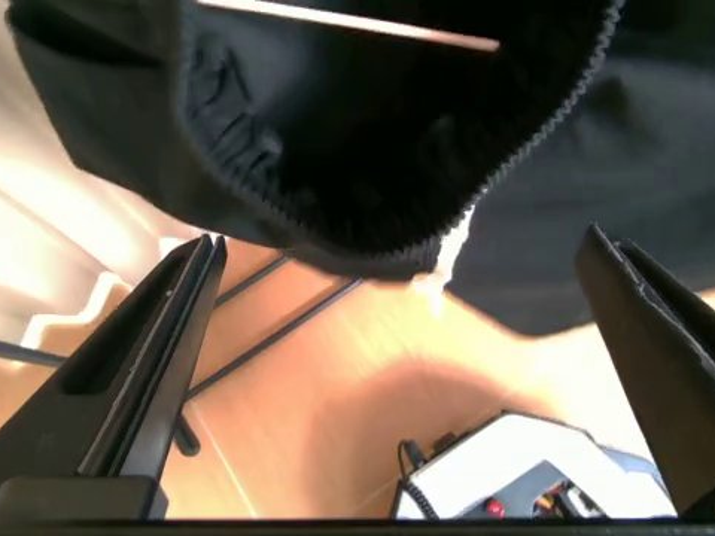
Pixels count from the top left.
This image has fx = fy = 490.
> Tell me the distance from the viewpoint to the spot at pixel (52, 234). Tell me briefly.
Roughly 1033 mm.
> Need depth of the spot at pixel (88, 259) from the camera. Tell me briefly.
Roughly 1173 mm.
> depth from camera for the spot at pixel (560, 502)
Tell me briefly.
920 mm or so.
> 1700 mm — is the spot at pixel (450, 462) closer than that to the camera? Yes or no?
Yes
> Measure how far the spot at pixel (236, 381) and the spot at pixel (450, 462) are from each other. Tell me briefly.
Best guess: 583 mm.
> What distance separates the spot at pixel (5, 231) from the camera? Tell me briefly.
It's roughly 950 mm from the lens.
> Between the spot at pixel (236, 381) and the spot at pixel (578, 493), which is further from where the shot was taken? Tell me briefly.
The spot at pixel (236, 381).
